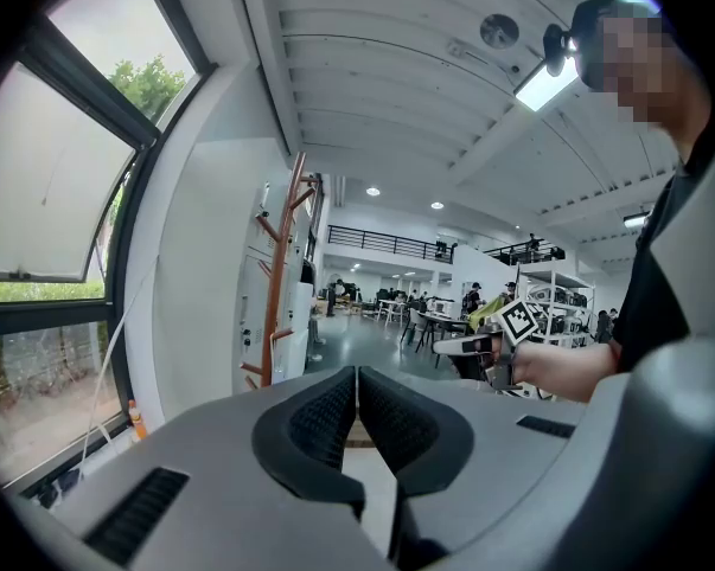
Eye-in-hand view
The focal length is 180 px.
Query: Let me check the distance from the stand located at column 276, row 276 to the spot at column 214, row 245. Use millimetres. Just the number. If it isn't there, say None.
Result: 304
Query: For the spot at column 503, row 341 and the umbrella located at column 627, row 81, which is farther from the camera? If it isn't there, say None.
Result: None
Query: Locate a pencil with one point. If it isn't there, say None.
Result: None
Query: Depth estimate for the spot at column 298, row 226, please. Use millimetres. Just the number.
Result: 1212
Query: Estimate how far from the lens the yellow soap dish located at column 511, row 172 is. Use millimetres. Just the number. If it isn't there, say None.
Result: None
Query: what depth is the spot at column 298, row 122 at
Use millimetres. Just the number.
Result: 1450
